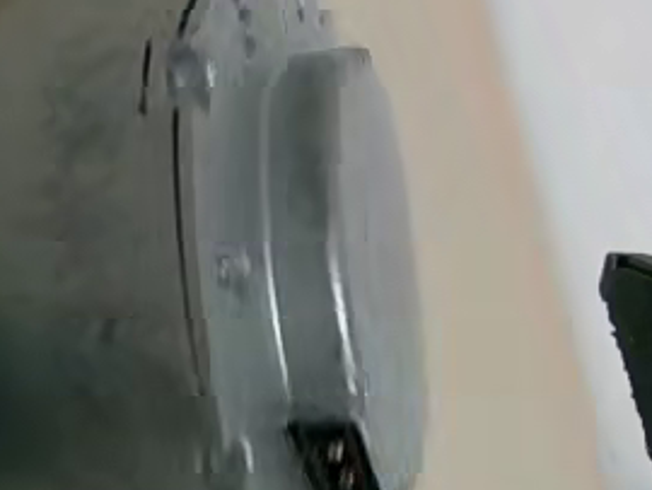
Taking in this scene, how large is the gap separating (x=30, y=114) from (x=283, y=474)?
40mm

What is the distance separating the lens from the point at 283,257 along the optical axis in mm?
86

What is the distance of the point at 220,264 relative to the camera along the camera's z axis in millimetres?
80

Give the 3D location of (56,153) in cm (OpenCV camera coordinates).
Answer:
(-2.4, -0.8, 8.2)

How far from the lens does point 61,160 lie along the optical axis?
8.2 cm

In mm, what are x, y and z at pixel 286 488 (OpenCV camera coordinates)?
(-4, 22, 89)

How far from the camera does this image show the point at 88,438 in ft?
0.270

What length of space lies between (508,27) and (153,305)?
17.51 inches

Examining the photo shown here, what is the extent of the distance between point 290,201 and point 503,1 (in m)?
0.427

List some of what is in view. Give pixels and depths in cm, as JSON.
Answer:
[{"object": "motor housing", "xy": [73, 322], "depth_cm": 8.0}]

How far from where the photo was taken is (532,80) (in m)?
0.509

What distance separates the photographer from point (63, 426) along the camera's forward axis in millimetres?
83

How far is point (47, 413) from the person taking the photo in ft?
0.271

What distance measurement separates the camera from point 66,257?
8.0 centimetres
